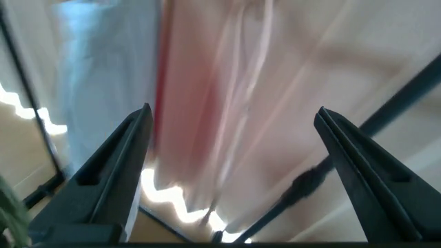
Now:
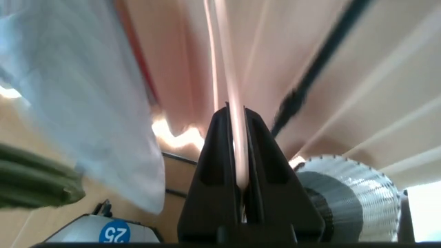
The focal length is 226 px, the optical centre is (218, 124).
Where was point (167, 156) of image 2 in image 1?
[140, 209]
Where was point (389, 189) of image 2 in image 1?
out of view
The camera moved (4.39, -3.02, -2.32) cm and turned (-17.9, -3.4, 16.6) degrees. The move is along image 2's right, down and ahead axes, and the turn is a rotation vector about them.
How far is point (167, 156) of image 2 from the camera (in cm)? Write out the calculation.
Same point in image 1: (140, 209)
Lens distortion: small
With the camera's turn undone = (140, 209) rotated by (17.9, 3.4, -16.6) degrees = (175, 150)
Shift in x = 175 − 167 = 8 px, too small to triangulate
Estimated depth ≈ 107.6 cm
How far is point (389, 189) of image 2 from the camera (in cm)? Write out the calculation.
Same point in image 1: out of view, so can't triangulate
Estimated depth ≈ 68.8 cm
